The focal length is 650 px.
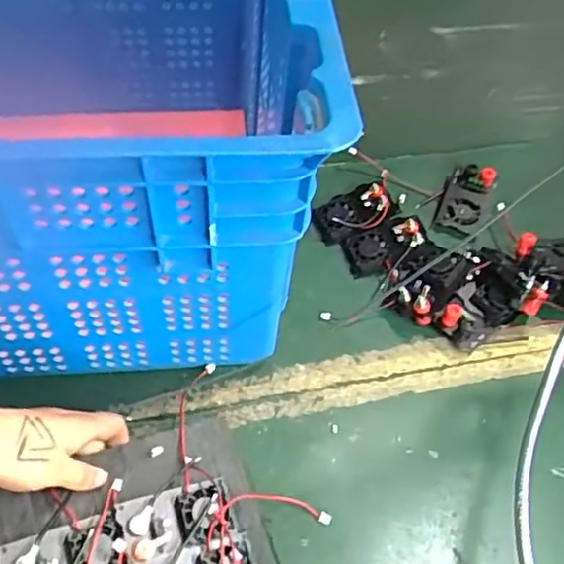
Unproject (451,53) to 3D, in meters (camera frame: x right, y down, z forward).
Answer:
(0.262, -0.353, 1.001)

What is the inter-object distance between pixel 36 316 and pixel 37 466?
11.9 cm

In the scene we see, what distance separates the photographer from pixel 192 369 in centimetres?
62.7

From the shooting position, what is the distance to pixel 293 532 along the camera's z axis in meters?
0.556

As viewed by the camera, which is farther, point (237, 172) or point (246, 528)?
point (246, 528)

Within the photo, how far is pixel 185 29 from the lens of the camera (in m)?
0.732

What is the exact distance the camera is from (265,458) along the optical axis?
58.6 cm

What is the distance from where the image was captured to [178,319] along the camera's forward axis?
0.551 metres

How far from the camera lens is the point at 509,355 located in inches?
25.96

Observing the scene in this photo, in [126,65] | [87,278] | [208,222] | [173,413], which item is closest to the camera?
[208,222]

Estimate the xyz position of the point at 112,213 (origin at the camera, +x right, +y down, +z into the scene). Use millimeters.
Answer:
(-111, -45, 424)

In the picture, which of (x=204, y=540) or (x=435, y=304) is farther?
(x=435, y=304)

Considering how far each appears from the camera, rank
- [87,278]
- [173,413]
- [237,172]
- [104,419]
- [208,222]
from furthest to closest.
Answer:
[173,413] → [104,419] → [87,278] → [208,222] → [237,172]

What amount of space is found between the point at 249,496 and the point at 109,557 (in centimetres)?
11.8

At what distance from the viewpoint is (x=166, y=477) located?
0.544m

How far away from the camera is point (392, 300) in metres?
0.670

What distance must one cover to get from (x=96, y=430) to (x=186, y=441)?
3.15 inches

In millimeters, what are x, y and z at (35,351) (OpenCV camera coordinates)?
(-216, 61, 568)

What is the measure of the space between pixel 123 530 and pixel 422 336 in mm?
343

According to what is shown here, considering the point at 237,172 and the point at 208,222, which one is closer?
the point at 237,172

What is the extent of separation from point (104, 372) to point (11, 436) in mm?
154

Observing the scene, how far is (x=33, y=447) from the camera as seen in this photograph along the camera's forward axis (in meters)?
0.476
